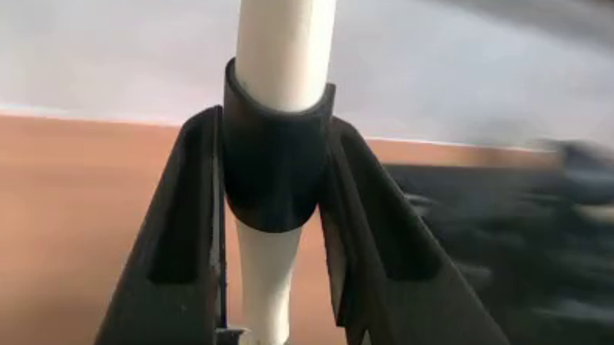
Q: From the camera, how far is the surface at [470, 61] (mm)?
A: Estimated at 812 millimetres.
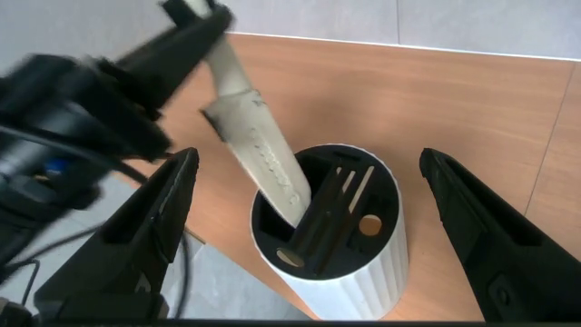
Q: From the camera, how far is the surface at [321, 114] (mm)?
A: Estimated at 668 millimetres.
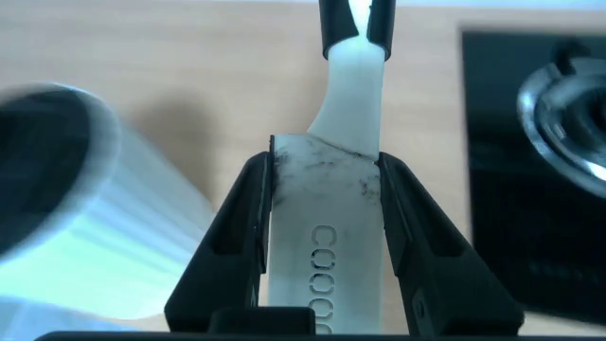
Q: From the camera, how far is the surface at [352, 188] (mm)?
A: Estimated at 121 millimetres.
